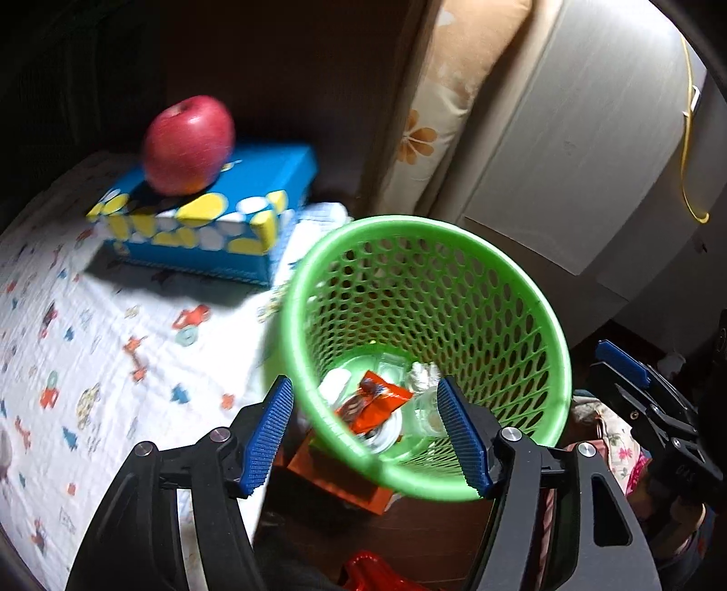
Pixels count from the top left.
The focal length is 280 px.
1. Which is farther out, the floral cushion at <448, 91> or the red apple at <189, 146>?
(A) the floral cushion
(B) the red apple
A
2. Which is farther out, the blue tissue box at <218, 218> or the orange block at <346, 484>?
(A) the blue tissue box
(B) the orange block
B
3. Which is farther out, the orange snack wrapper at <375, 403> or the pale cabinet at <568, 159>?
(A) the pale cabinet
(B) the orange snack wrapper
A
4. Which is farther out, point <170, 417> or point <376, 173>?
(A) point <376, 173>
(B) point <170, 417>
A
